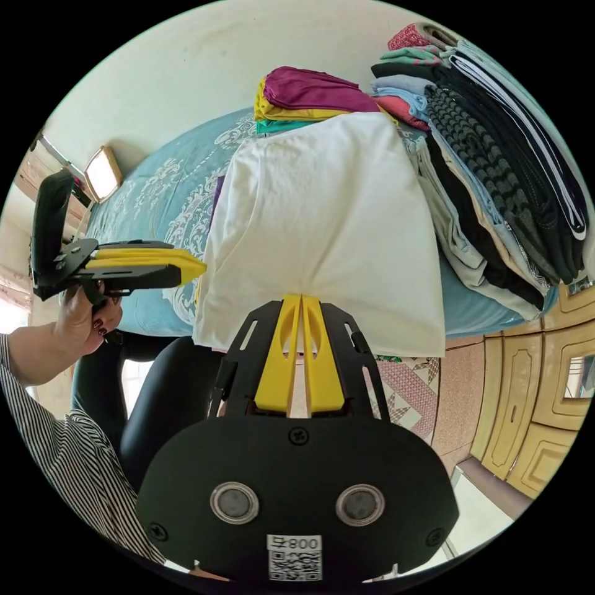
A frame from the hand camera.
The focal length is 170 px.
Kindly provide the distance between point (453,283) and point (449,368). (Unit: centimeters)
roughly 79.1 centimeters

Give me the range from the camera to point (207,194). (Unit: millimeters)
It's roughly 359 millimeters from the lens.

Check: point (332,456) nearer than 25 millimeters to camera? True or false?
false

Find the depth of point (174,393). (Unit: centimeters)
24.9 centimeters.

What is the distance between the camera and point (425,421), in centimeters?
About 63.4 centimeters.

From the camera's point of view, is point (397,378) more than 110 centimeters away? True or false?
false

